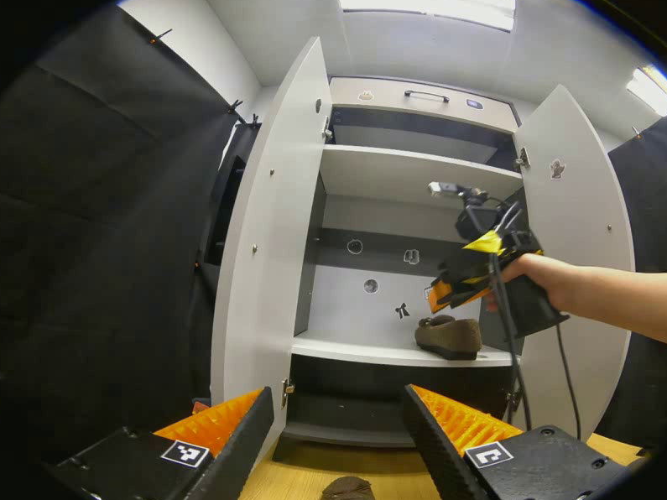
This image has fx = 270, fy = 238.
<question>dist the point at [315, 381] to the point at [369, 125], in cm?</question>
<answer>82.6 cm</answer>
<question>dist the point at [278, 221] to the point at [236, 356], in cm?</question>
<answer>19.6 cm</answer>
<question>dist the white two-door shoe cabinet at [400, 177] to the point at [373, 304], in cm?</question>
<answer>40.8 cm</answer>
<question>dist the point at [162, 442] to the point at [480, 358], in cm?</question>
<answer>51.7 cm</answer>
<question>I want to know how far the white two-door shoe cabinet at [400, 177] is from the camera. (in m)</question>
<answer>0.666 m</answer>
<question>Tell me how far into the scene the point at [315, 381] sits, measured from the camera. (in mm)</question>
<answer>645 mm</answer>
